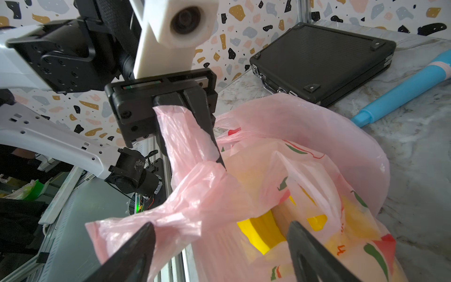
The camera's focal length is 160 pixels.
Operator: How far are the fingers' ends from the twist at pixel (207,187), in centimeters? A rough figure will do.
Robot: 3 centimeters.
